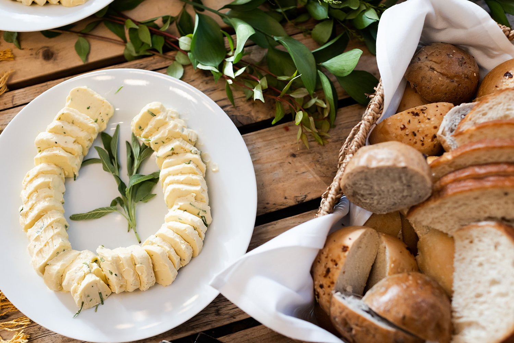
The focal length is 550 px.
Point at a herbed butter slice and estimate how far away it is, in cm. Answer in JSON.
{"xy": [112, 269], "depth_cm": 55.7}
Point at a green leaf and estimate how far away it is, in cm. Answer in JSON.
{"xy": [302, 61], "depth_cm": 60.1}
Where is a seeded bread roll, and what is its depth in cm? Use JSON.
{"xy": [387, 178], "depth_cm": 46.5}
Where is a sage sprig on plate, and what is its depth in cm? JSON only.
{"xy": [126, 190], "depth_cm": 60.2}
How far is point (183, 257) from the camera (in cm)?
56.9
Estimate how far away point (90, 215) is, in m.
0.600
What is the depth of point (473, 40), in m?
0.570
